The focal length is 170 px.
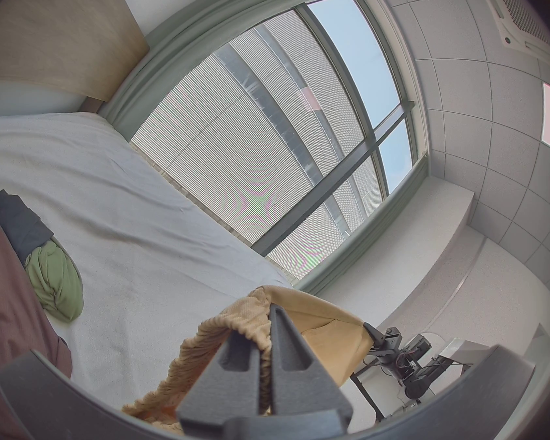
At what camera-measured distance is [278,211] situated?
1.56 meters

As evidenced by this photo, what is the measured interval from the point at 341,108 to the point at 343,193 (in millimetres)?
819

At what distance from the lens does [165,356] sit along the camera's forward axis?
23.3cm

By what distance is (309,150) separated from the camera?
1399mm

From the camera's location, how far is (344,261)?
1951 millimetres

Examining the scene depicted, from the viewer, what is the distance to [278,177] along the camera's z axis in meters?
1.40

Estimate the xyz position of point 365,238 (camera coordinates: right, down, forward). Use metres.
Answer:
(1.101, 0.223, 1.932)

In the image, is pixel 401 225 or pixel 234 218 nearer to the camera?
pixel 234 218

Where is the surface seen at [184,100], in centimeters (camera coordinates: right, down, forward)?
(-56.4, -76.6, 83.9)

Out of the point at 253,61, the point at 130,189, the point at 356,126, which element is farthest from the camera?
the point at 356,126

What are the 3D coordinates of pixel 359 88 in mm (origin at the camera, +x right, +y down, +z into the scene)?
(848, -1263, 1297)

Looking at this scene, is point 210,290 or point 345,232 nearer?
point 210,290

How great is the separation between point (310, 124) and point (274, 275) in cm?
129.2

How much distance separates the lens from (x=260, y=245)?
1565 millimetres

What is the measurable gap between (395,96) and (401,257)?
6.448 ft

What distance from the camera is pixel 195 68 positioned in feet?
2.54

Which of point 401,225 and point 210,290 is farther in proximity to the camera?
point 401,225

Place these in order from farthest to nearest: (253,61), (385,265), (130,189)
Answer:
1. (385,265)
2. (253,61)
3. (130,189)

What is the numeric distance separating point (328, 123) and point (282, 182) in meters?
0.68

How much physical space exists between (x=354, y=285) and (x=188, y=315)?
204.6cm

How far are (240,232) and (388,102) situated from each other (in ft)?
7.29

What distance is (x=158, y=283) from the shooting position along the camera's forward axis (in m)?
0.36

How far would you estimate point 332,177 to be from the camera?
5.109 feet
